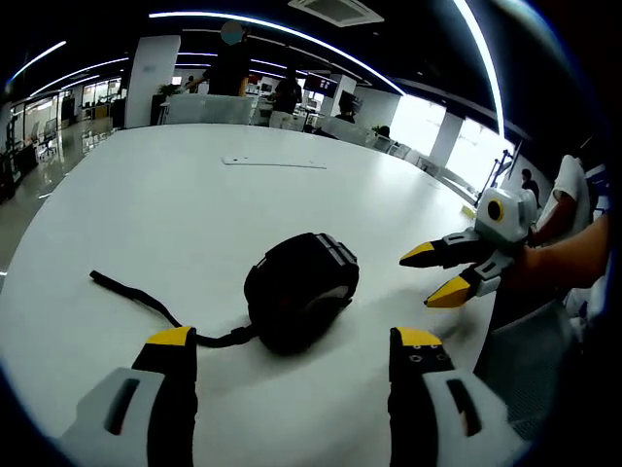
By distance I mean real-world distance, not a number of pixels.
<question>Measure the straight-line distance from point (154, 233) to point (396, 134). Roughly is fine.</question>
<answer>About 677 centimetres.</answer>
<question>I'm wondering how far point (435, 115) is from point (363, 75). Roughly is fine.</question>
<answer>I'd say 252 centimetres.</answer>
<question>Which is the far one, point (363, 75) or point (364, 156)?</question>
<answer>The more distant is point (363, 75).</answer>
<question>Depth to point (154, 233), please. Roughly is fine.</question>
<answer>Its depth is about 20 centimetres.</answer>
<question>Checking: how far is point (456, 198) from my camera right now? Roughly is fine.</question>
<answer>Maybe 111 centimetres.</answer>
